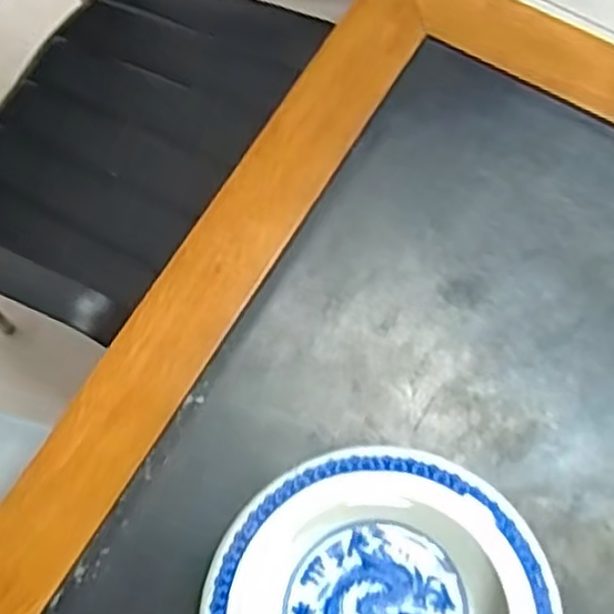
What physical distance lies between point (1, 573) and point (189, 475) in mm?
129

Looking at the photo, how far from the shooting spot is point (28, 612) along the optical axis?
1.514 feet

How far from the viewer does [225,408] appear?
51.4cm

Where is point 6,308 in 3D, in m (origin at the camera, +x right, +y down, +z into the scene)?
(-0.478, 0.004, 1.242)

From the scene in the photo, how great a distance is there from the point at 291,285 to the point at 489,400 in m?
0.157

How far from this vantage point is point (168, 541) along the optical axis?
1.562ft

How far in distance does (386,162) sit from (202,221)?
0.472ft

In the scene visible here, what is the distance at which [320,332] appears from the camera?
0.530 m

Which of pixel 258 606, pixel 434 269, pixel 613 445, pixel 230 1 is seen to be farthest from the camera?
pixel 230 1

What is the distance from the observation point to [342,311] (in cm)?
53.3

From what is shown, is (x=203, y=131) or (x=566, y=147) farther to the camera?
(x=203, y=131)

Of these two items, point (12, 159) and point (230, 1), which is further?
point (230, 1)

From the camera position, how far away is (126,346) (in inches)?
20.73

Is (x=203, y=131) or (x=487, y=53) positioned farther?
(x=203, y=131)

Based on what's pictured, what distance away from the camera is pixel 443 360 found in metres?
0.521

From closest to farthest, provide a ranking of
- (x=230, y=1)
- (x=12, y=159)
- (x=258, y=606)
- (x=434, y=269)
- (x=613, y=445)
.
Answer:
(x=258, y=606), (x=613, y=445), (x=434, y=269), (x=12, y=159), (x=230, y=1)

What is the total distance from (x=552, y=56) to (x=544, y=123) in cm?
5.2

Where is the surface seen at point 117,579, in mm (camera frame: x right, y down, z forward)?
(-119, 171, 471)

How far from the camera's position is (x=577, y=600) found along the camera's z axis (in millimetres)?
466

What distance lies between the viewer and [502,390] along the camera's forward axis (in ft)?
1.680

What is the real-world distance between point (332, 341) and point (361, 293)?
0.130 feet

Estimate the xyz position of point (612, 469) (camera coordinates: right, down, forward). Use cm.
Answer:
(20.0, 10.6, 48.7)

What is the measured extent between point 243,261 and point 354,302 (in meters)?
0.083
